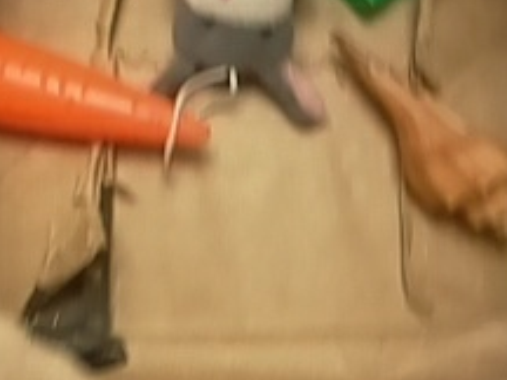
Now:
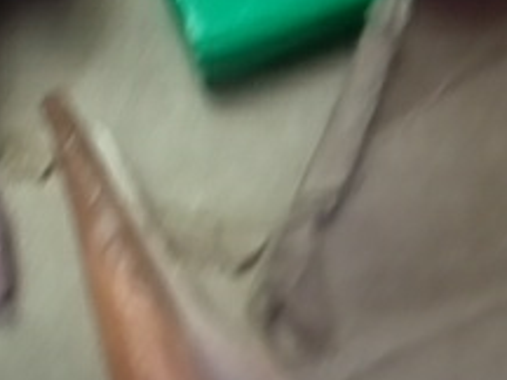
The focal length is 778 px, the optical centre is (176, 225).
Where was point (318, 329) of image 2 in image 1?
[436, 86]
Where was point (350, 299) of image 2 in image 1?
[442, 73]
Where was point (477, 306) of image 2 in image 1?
[483, 62]
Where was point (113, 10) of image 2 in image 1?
[318, 1]
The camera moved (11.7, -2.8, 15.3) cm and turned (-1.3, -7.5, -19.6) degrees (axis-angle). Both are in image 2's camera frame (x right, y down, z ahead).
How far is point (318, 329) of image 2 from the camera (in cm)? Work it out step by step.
Match in image 1: (436, 86)
Lens distortion: small
With the camera's turn undone = (436, 86) rotated by (1.3, 7.5, 19.6) degrees = (592, 179)
Parallax in x = 592 - 318 = 274 px
Pixels from centre = 592 - 176 = 416 px
Depth = (focal length · move right - pixels from centre · move ahead) / parallax = (778 · 11.7 - 416 · 15.3) / 274 = (9102.6 - 6364.8) / 274 = 2737.8 / 274 = 10.0 cm
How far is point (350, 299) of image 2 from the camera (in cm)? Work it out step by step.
Match in image 1: (442, 73)
Lens distortion: small
With the camera's turn undone = (442, 73) rotated by (1.3, 7.5, 19.6) degrees = (603, 168)
Parallax in x = 603 - 350 = 253 px
Pixels from centre = 603 - 176 = 427 px
Depth = (focal length · move right - pixels from centre · move ahead) / parallax = (778 · 11.7 - 427 · 15.3) / 253 = (9102.6 - 6533.1) / 253 = 2569.5 / 253 = 10.2 cm
